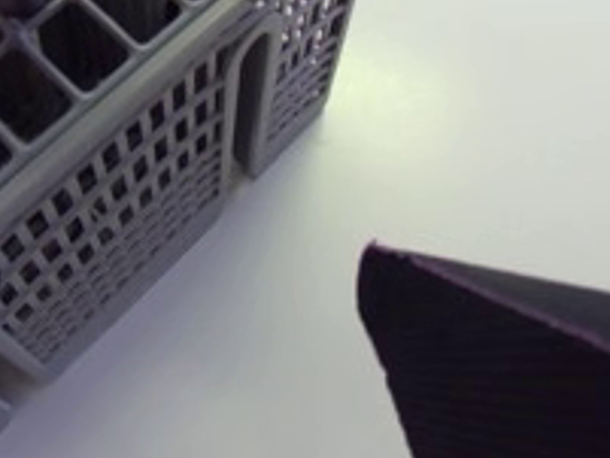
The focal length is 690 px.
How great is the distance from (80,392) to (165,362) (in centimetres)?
2.9

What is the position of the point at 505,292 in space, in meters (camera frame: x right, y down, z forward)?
(0.022, 0.008, 0.075)

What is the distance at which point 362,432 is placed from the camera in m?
0.219

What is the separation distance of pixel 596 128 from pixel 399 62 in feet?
0.300

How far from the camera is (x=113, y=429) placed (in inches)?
8.18

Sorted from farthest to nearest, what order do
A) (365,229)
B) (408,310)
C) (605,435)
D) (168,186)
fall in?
(365,229) → (168,186) → (408,310) → (605,435)

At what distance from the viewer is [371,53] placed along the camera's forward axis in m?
0.275

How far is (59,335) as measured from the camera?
0.187 m

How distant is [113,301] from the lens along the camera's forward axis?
0.205 metres

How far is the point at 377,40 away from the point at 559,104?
0.275 feet

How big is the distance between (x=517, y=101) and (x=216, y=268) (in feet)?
0.465

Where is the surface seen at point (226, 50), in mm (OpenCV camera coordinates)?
(-18, -41, 152)

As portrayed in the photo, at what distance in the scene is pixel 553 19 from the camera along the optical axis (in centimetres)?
29.6

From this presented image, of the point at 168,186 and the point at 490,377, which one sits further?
the point at 168,186

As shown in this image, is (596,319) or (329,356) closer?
(596,319)

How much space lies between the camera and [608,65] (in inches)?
11.43

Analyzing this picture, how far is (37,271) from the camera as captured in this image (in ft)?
0.482

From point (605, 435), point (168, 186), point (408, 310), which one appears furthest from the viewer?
point (168, 186)

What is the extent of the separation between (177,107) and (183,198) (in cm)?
4.4

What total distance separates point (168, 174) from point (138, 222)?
1.5 centimetres

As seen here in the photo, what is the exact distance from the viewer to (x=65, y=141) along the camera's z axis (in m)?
0.114

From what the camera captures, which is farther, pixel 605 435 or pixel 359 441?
pixel 359 441

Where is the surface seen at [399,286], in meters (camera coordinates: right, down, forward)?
(0.014, 0.008, 0.098)
